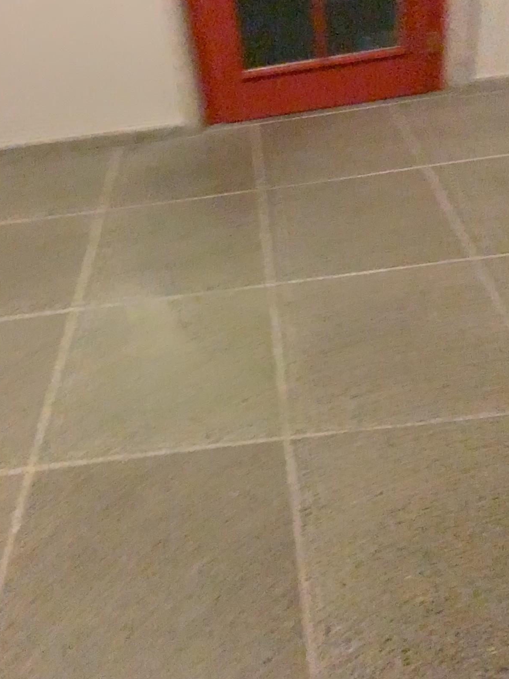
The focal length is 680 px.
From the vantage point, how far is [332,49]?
3178mm

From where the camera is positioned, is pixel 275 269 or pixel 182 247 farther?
pixel 182 247

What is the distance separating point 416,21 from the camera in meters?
3.07

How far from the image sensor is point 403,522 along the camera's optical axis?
1.53 m

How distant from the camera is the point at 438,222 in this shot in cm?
245

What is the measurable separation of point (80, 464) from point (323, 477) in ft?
2.08

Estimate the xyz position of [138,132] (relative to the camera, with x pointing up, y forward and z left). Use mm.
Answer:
(1038, 3354, 585)

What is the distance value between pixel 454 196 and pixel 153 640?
1919mm

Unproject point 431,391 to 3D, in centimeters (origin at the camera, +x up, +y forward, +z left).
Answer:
(-14, 182, -47)

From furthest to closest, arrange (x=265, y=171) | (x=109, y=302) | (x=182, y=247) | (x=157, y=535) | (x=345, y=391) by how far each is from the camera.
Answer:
1. (x=265, y=171)
2. (x=182, y=247)
3. (x=109, y=302)
4. (x=345, y=391)
5. (x=157, y=535)

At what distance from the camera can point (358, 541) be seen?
4.95 ft

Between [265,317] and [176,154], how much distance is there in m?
1.37

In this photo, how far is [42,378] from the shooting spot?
6.75 feet

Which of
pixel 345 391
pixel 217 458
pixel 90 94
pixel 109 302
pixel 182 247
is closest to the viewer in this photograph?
pixel 217 458

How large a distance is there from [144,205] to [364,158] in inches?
38.3

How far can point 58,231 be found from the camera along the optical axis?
2.75 metres

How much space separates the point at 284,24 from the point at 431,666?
2.76 m

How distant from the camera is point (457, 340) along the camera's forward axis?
1955 mm

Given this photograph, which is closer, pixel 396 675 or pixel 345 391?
pixel 396 675

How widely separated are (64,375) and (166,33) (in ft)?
6.04

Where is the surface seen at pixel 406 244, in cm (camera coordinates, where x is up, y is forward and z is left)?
(33, 237, -53)

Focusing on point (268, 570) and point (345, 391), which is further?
point (345, 391)

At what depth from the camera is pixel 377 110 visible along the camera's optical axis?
3.26 metres
